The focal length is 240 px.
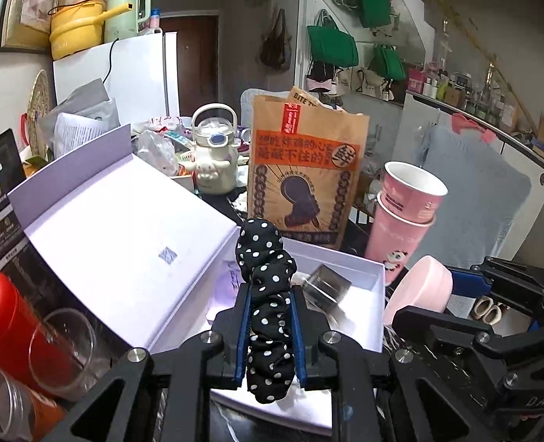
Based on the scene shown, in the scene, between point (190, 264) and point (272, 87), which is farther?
point (272, 87)

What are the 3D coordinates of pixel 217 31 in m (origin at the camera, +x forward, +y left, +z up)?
(2.786, 0.832, 2.947)

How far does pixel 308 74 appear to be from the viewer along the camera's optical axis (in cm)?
164.9

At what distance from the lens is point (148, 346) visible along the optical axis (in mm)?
189

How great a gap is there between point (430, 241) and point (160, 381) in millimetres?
870

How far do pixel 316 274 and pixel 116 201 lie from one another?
27.1 centimetres

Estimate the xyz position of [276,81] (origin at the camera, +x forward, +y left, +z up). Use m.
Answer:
(2.045, -0.050, 1.357)

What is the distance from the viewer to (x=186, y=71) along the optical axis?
2.96 meters

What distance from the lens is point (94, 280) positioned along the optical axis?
198 mm

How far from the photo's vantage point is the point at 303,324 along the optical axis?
0.09 meters

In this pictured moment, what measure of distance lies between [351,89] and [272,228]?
92.72 inches

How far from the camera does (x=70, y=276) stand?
0.18 meters

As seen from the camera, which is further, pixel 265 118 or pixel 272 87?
pixel 272 87

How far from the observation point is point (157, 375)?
6.0cm

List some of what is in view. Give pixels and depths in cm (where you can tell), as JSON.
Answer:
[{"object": "black polka-dot scrunchie", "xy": [265, 277], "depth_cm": 11.1}, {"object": "glass", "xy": [62, 351]}, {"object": "red jar", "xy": [0, 316]}, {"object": "open lilac box", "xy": [376, 316], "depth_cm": 25.7}, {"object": "brown paper bag", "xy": [304, 175], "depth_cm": 31.2}, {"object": "box lid", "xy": [124, 250], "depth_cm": 23.8}]

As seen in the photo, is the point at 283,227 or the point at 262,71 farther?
the point at 262,71

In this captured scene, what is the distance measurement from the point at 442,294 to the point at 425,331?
0.02 metres

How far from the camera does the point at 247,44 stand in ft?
7.60
